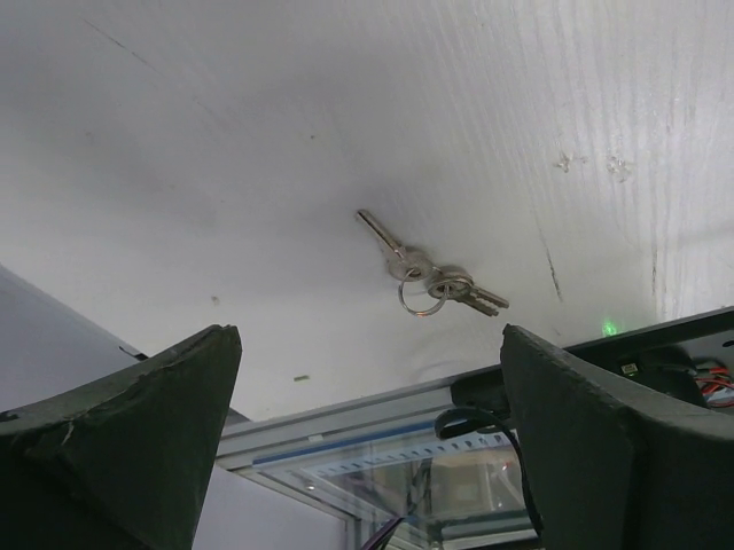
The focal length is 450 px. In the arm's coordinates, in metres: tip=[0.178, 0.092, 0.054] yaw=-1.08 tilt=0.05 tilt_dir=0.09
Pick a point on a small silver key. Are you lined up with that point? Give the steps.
Small silver key: pixel (462, 289)
Spot straight below the gripper: (367, 241)
Offset right in the picture ~ 0.042 m
Offset up in the picture ~ -0.029 m
Picture right, in the arm's axes = (cos(yaw), sin(yaw)) = (cos(-1.08), sin(-1.08)) = (0.471, -0.882)
Picture up, in the arm's axes = (-sin(yaw), cos(yaw)) = (0.882, 0.471)
Move = offset right * picture right + offset up * picture up = 0.042 * (0.471, -0.882) + (-0.029) * (0.882, 0.471) = (-0.006, -0.051) m
Target = tip + move = (0.178, 0.092) + (-0.006, -0.051) = (0.172, 0.041) m
Distance to move = sqrt((-0.006)**2 + (-0.051)**2) = 0.051 m
Lined up (within 0.02 m)? 0.051 >= 0.02, so no
